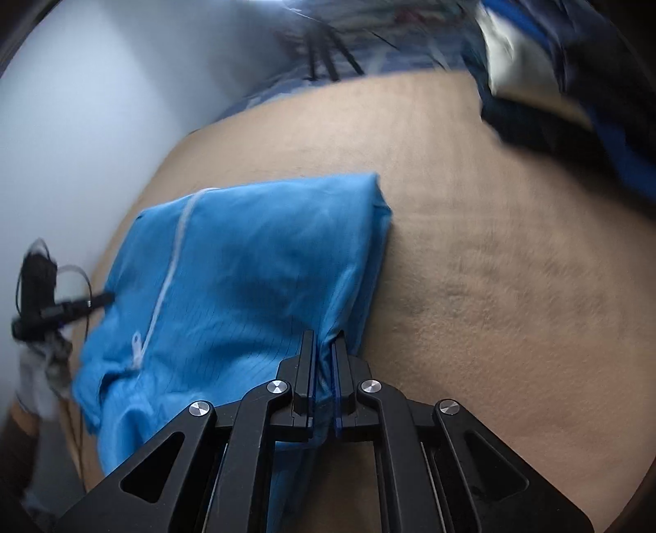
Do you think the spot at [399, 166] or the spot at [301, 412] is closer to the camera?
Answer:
The spot at [301, 412]
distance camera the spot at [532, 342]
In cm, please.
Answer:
9.8 centimeters
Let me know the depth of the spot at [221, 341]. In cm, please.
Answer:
13.0 centimeters
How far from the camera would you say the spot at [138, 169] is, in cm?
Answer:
43.4 centimeters
